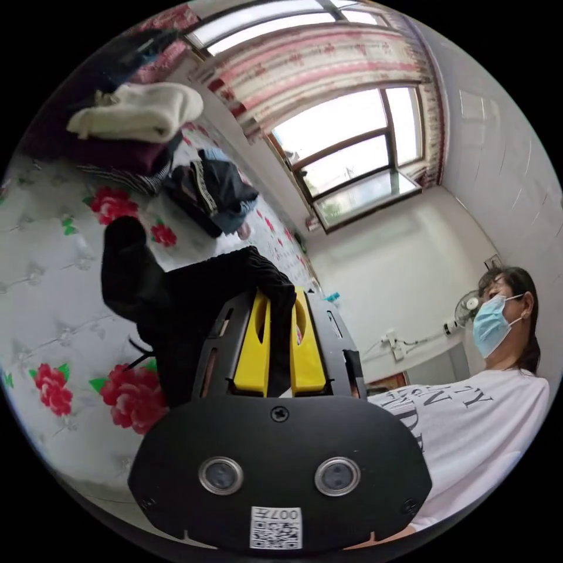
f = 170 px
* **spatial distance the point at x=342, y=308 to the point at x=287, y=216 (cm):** 152
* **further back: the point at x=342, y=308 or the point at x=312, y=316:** point at x=342, y=308
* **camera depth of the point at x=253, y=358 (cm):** 7
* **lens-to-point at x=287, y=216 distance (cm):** 228
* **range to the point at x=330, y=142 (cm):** 168
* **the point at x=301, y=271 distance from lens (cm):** 189
